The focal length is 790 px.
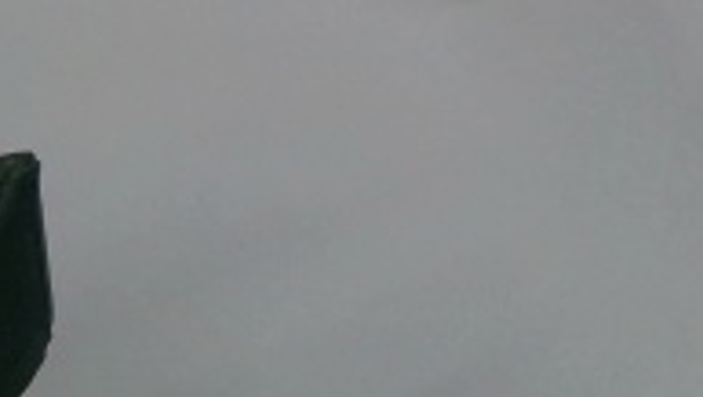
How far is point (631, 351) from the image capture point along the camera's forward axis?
7.43 inches

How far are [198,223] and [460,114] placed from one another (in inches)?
3.57

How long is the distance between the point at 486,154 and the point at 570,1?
0.103m

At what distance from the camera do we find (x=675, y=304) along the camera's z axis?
200mm

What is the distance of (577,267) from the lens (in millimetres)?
205

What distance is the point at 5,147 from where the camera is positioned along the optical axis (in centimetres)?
21.7

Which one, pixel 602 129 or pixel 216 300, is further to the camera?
pixel 602 129

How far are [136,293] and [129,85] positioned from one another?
0.269ft

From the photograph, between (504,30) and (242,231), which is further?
(504,30)

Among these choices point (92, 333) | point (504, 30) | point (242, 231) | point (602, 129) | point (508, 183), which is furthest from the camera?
point (504, 30)

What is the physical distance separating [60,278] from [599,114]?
0.168 m

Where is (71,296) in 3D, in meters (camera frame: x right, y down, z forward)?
(-0.066, 0.023, 0.184)

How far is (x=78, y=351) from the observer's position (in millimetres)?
173

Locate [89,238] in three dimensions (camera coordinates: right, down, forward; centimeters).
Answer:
(-6.6, 1.0, 19.7)

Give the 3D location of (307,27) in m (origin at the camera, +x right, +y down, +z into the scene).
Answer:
(-0.016, -0.060, 0.274)

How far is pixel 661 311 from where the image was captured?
0.198 meters

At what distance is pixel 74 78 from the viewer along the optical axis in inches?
9.49

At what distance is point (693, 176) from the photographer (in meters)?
0.235

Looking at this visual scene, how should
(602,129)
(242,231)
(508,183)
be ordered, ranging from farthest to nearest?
(602,129) → (508,183) → (242,231)

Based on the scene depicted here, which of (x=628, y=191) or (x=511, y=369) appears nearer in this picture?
(x=511, y=369)

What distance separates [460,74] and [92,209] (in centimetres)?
12.7

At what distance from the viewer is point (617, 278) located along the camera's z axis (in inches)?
8.03

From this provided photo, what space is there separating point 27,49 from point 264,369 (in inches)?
5.63
